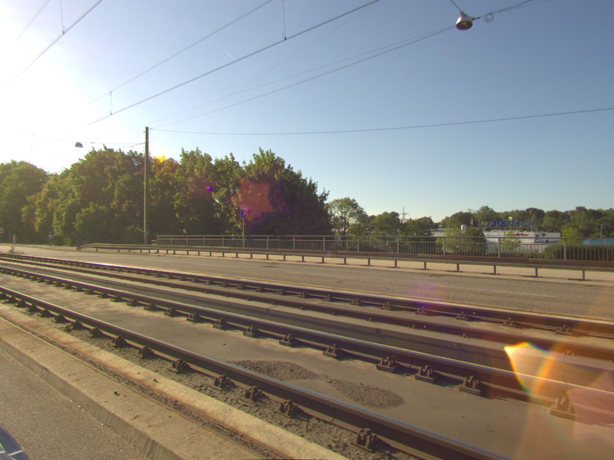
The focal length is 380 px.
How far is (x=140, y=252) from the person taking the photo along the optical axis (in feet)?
116

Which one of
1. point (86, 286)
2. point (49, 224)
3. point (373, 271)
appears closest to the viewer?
point (86, 286)

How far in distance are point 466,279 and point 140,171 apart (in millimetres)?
40531

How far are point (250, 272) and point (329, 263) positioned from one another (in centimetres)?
582

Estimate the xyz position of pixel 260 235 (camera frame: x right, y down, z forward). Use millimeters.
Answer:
(-3737, 470, 30532)

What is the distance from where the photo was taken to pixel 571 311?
741cm

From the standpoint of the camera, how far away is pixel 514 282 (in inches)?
500

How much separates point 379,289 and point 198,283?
523 centimetres

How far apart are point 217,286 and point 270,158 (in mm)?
26903

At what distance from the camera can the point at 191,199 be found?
1375 inches

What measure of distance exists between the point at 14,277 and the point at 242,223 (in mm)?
20102

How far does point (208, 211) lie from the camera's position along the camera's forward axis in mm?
35827

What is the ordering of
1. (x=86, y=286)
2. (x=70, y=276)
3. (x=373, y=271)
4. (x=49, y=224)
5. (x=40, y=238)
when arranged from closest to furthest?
1. (x=86, y=286)
2. (x=70, y=276)
3. (x=373, y=271)
4. (x=49, y=224)
5. (x=40, y=238)

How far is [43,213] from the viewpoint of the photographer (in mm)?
60466

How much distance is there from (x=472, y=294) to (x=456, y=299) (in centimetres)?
112

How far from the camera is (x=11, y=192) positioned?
7037cm

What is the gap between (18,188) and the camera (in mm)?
72673

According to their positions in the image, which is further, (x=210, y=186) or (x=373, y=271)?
(x=210, y=186)

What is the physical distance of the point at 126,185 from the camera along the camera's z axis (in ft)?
138

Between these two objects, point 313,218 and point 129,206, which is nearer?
point 313,218

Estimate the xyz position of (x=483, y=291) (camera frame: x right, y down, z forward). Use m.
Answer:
(4.68, 1.59, 10.42)

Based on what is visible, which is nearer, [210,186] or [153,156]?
[210,186]

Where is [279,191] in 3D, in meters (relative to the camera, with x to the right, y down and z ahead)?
(-2.36, -3.16, 31.95)
